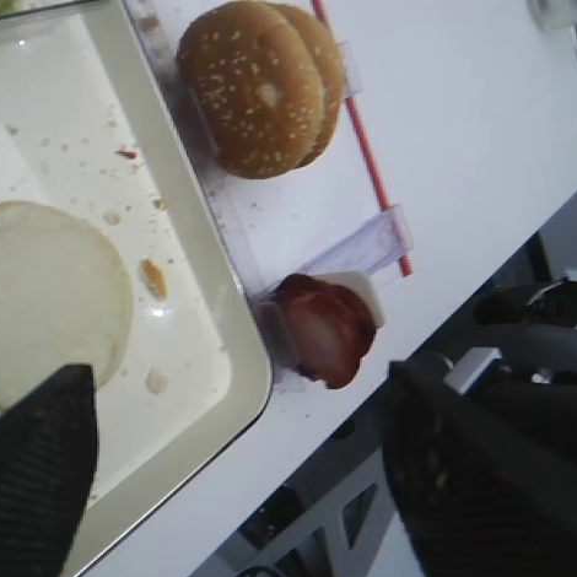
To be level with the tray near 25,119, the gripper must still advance one hundred eighty millimetres.
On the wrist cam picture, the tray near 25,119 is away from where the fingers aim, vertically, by thirty-two millimetres up.
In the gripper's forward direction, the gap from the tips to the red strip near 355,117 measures three hundred forty-four millimetres.
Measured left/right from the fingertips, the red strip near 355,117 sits eighty-eight millimetres right.
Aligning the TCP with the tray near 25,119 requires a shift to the left.
